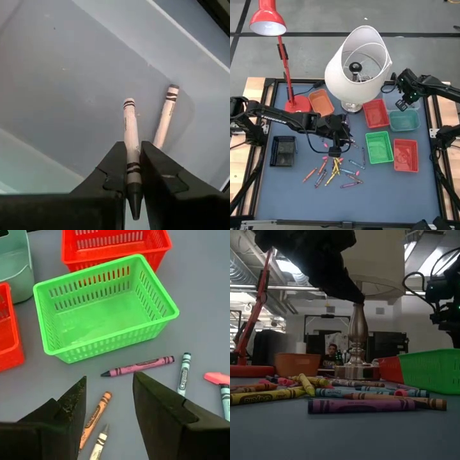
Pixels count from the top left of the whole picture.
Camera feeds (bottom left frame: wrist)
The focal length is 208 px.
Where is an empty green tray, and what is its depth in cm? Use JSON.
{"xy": [103, 307], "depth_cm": 30.7}
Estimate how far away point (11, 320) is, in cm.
24.7
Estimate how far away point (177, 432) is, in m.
0.062
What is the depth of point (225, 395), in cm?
22.1
